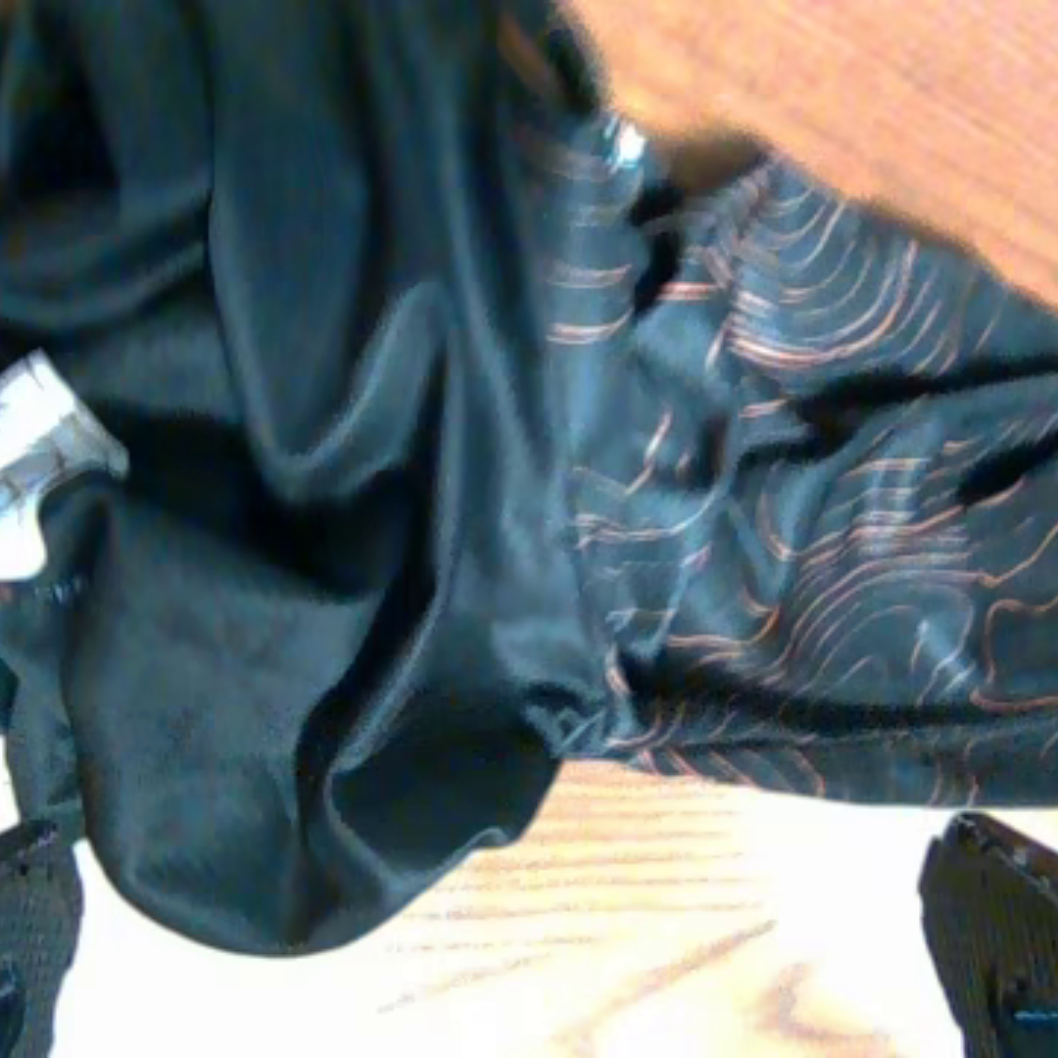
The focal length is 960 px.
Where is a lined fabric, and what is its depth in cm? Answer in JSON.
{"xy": [624, 471], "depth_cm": 21.3}
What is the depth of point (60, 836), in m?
0.09
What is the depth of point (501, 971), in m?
0.29
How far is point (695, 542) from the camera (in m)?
0.23
